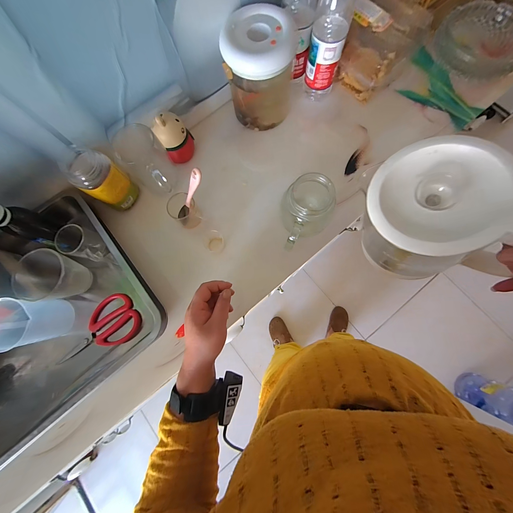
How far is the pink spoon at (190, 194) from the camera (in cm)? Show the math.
Edges: (198, 168), (181, 222)
Physical size across the line of sight ≈ 10.4 cm
Size in pixels = √((198 - 181)² + (222 - 168)²) = 57 px
Focal length ≈ 220 px
Distance = focal length × physical size / size in pixels = 220 × 10.4 / 57 = 40.1 cm
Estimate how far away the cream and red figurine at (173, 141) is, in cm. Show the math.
Edges: (159, 113), (189, 161)
Physical size across the line of sight ≈ 11.3 cm
Size in pixels = √((189 - 159)² + (161 - 113)²) = 57 px
Distance = focal length × physical size / size in pixels = 220 × 11.3 / 57 = 43.6 cm
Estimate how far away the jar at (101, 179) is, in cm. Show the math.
Edges: (71, 159), (137, 199)
Physical size across the line of sight ≈ 14.8 cm
Size in pixels = √((137 - 71)² + (199 - 159)²) = 77 px
Distance = focal length × physical size / size in pixels = 220 × 14.8 / 77 = 42.3 cm
